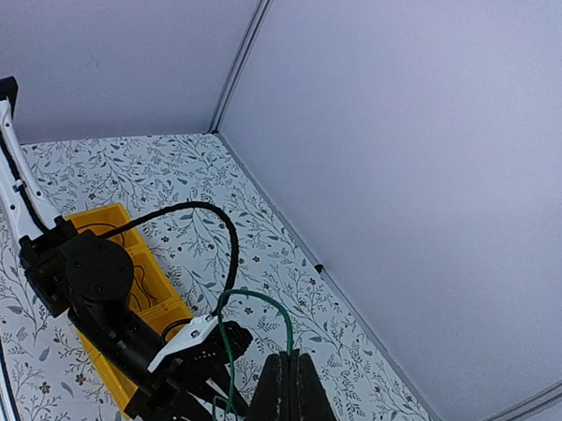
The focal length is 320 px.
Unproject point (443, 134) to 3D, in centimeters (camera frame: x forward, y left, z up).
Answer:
(53.8, -30.7, 14.3)

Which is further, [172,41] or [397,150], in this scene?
[172,41]

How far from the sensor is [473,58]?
46.2 centimetres

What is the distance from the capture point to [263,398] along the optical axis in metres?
0.069

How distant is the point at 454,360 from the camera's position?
566mm

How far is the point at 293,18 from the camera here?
2.493 feet

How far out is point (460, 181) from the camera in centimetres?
52.8

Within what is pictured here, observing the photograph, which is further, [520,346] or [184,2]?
[184,2]

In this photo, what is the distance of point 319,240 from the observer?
0.817 metres

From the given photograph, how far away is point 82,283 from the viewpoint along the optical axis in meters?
0.207

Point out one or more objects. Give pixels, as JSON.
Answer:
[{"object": "yellow bin", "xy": [102, 225]}, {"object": "thin green cable", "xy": [230, 355]}]

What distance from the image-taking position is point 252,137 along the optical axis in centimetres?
95.9

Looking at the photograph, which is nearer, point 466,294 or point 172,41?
point 466,294

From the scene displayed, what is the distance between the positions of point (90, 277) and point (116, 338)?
0.255ft

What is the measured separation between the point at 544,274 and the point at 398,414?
412 mm

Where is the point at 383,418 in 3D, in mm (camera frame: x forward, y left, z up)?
(542, -210, -433)

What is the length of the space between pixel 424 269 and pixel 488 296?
147mm

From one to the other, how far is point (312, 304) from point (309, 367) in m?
0.647
